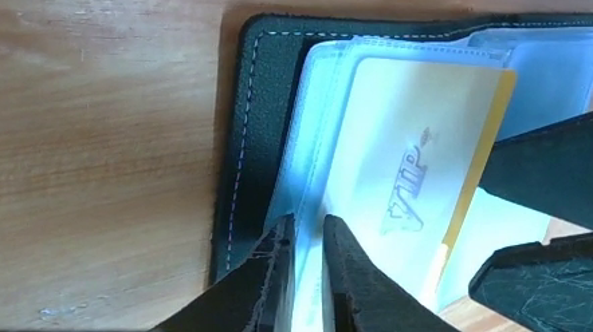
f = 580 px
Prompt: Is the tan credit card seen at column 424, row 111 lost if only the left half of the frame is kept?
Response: yes

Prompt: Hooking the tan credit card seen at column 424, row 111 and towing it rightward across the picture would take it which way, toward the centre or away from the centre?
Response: away from the centre

